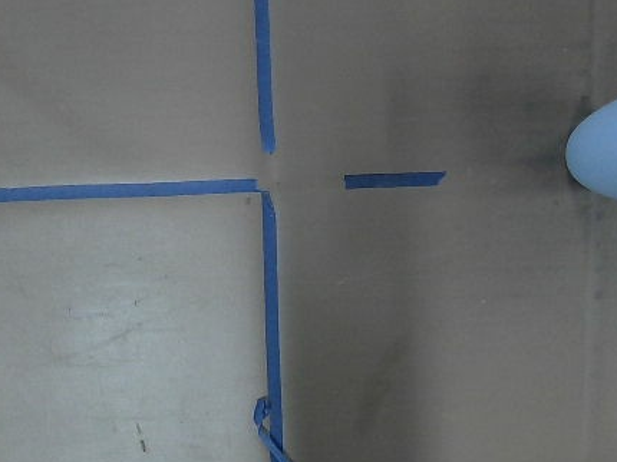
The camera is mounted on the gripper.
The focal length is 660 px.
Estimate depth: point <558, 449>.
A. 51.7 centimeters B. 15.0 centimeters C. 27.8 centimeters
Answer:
A
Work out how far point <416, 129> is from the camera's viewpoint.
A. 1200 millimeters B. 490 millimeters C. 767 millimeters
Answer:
B
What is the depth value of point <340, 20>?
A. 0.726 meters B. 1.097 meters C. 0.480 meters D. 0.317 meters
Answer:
C
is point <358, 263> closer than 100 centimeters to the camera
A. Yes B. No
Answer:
A
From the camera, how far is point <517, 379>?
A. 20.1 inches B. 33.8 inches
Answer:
A
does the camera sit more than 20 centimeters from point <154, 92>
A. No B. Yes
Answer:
B
